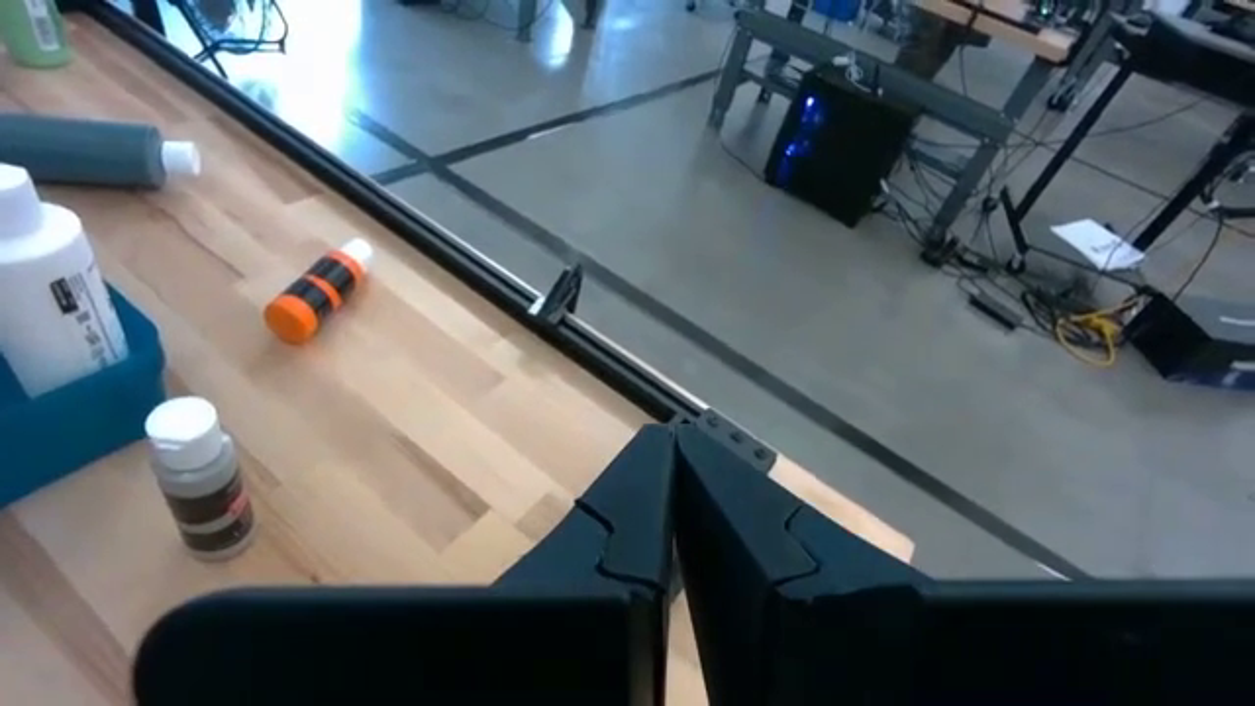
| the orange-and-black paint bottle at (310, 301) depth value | 44.7 cm |
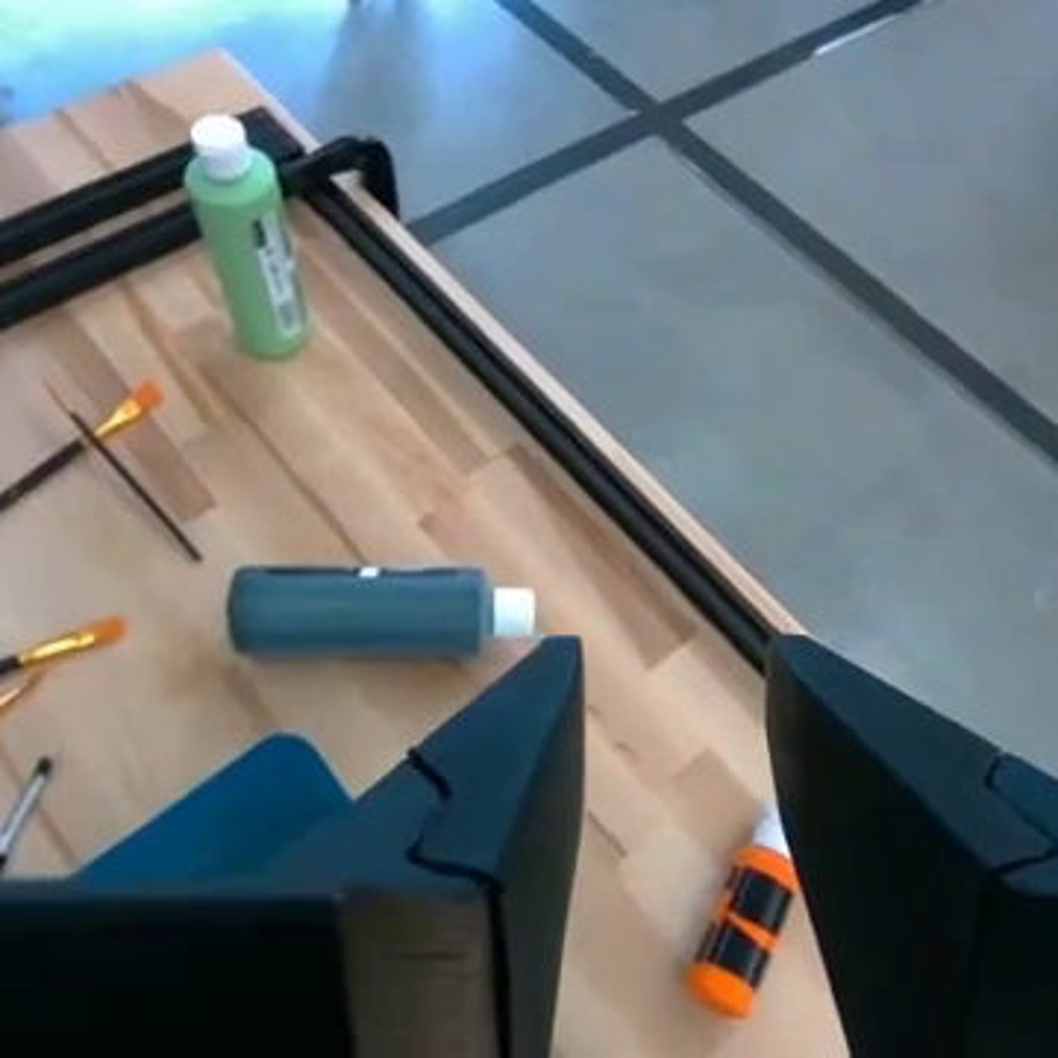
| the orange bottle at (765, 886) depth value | 47.4 cm |
